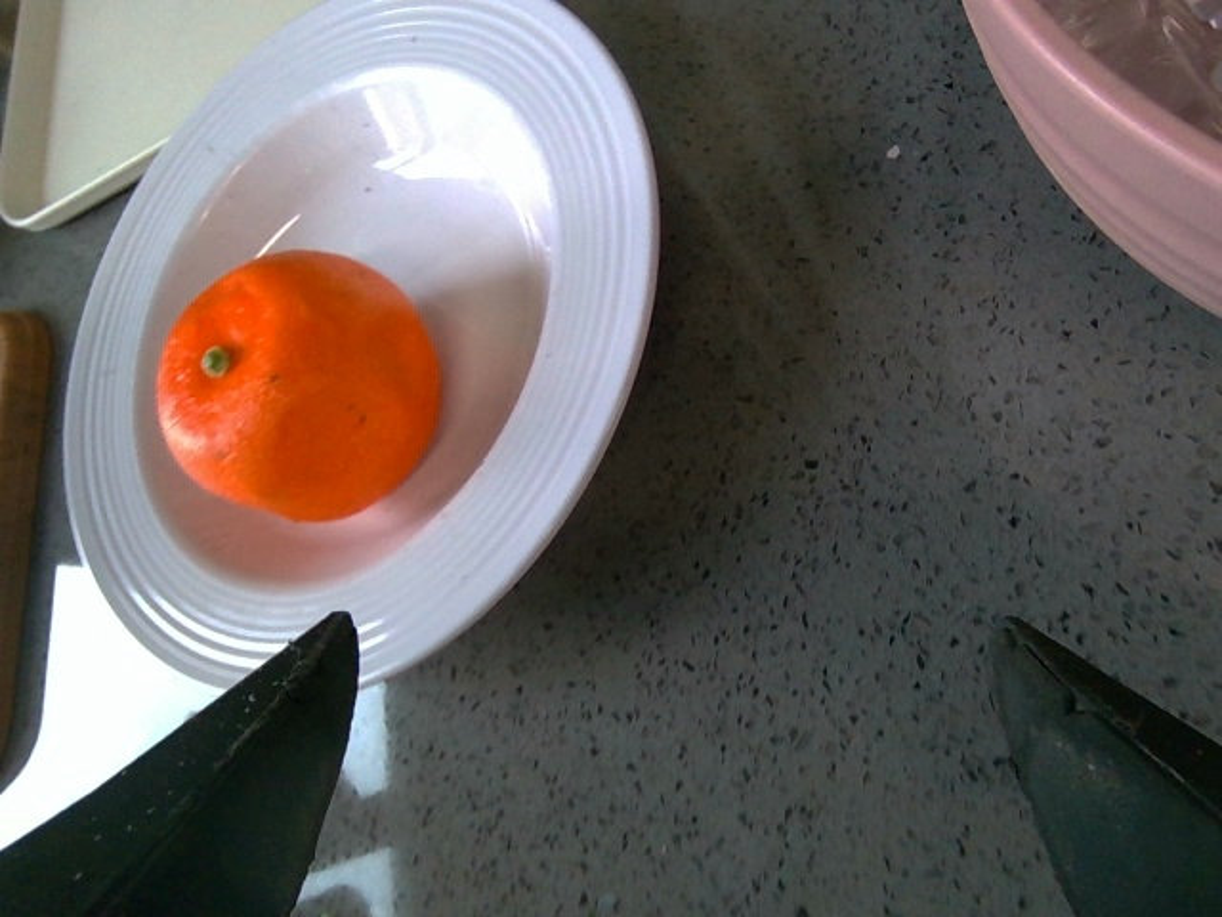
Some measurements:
Farther one, the plate at column 451, row 144 or the orange?
Answer: plate
What's the orange's width? Use metres. No need to be exact. Digits only.
Answer: 0.07
